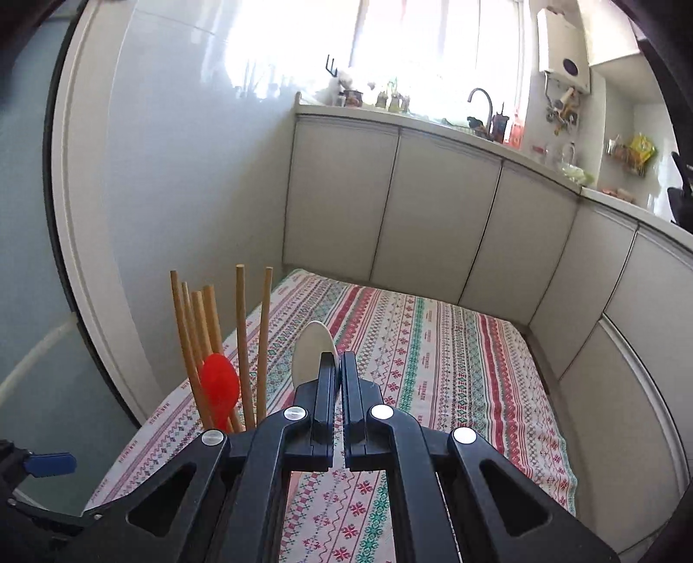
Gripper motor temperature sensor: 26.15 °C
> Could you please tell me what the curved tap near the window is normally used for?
It is normally used to turn running water on and off, for example for washing dishes or hands.
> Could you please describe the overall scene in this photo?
This is a bright kitchen with pale cabinets, a counter running along the walls and a window at the back. In front of the cabinets is a surface covered with a patterned cloth in red, green and white. A dark gripper is in the foreground, with several wooden sticks and a red spoon-like object standing close to it.
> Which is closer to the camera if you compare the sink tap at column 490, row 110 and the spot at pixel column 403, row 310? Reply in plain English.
The spot at pixel column 403, row 310 sits closer.
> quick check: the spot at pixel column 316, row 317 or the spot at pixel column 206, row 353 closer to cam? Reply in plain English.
The spot at pixel column 206, row 353 is nearer the lens.
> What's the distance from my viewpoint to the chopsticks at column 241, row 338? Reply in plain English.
Depth: 14.0 centimeters.
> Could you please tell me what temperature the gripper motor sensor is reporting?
The gripper motor temperature sensor is reporting 26.15 °C.
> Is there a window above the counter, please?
Yes, there is.
